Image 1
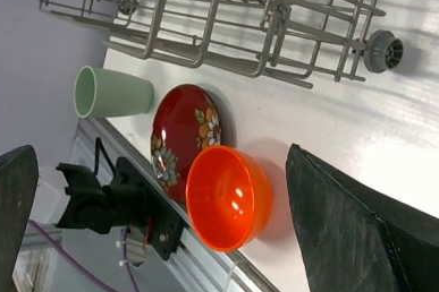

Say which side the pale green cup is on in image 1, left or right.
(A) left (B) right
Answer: A
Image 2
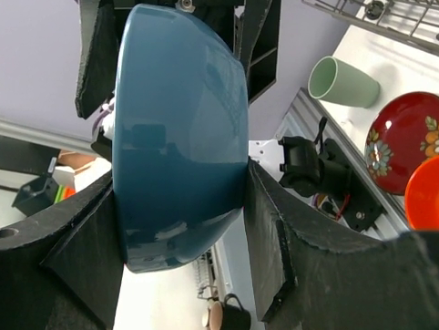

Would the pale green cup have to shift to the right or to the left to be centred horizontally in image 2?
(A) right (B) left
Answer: B
